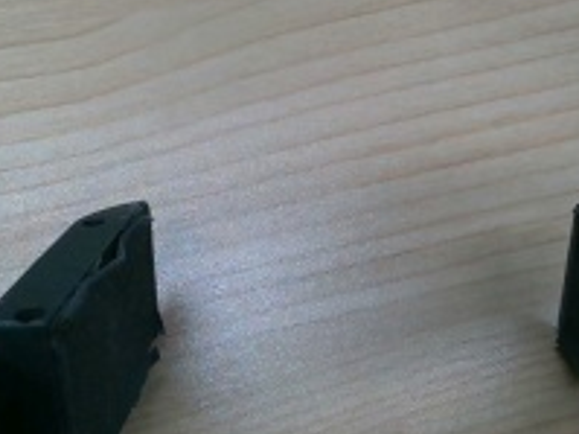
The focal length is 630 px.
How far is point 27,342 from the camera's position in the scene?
63 millimetres

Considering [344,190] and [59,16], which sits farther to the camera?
[59,16]

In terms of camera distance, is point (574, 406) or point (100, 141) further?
point (100, 141)

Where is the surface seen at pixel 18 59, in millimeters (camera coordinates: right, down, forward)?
(-58, -34, 136)

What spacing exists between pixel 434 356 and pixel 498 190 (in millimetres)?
35

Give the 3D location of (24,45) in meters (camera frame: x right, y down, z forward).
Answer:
(-0.058, -0.038, 0.138)

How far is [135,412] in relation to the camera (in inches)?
3.95

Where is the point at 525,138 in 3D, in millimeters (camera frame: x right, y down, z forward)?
(47, -16, 125)

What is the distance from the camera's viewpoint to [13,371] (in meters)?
0.064

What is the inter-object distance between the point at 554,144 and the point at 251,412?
0.254ft

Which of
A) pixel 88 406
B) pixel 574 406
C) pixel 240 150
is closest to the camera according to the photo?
pixel 88 406

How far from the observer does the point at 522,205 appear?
0.118 m

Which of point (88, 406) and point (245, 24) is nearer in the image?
point (88, 406)

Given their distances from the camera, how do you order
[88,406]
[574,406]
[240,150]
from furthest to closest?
[240,150]
[574,406]
[88,406]

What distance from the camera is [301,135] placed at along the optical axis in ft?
0.412

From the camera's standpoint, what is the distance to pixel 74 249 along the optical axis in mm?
78

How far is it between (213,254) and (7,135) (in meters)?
0.050

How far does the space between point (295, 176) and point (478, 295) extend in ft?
0.131

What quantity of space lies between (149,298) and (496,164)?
7.1 cm

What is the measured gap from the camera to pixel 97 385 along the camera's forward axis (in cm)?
7.1

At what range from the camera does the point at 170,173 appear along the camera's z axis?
0.122 m

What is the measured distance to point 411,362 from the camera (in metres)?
0.104
